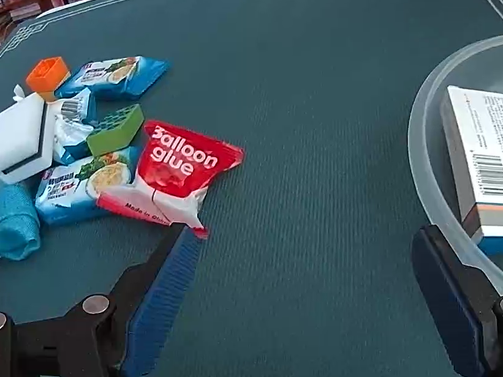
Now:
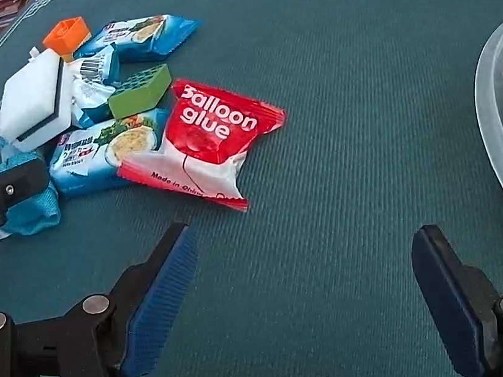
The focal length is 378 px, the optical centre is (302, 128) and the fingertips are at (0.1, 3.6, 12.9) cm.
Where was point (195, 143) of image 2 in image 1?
[162, 179]
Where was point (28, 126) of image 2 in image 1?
[14, 161]
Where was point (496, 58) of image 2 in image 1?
[432, 94]
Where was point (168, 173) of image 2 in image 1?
[140, 204]
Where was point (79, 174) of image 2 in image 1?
[63, 205]
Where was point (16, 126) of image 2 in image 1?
[3, 161]
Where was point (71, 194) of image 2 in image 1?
[55, 224]
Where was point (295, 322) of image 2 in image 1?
[259, 337]
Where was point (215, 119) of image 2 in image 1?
[181, 157]
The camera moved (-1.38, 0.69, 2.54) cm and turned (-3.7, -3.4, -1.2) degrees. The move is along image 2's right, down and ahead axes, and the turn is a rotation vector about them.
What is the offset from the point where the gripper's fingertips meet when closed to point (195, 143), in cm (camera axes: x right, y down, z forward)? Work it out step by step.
In image 1: (162, 179)
Lens distortion: small
Without the rotation = (162, 179) rotated by (3.7, 3.4, 1.2) degrees = (187, 151)
Parallax in x = 187 - 195 = -8 px, too small to triangulate
Estimated depth ~ 18.0 cm
Right of the camera ~ -5.3 cm
Down from the camera ~ 0.7 cm
From the fingertips = (right, down, depth) - fingertips = (-5.3, 0.7, 18.0) - (0.1, 3.6, 12.9) = (-5.4, -2.9, 5.1) cm
If I closed now, would that point be between the fingertips? no
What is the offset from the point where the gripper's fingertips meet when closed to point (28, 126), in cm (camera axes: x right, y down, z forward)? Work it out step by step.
In image 1: (14, 161)
Lens distortion: too large to triangulate
Estimated depth ~ 17.7 cm
Right of the camera ~ -15.9 cm
Down from the camera ~ -0.1 cm
From the fingertips = (right, down, depth) - fingertips = (-15.9, -0.1, 17.7) - (0.1, 3.6, 12.9) = (-16.0, -3.7, 4.8) cm
If I closed now, would that point be between the fingertips? no
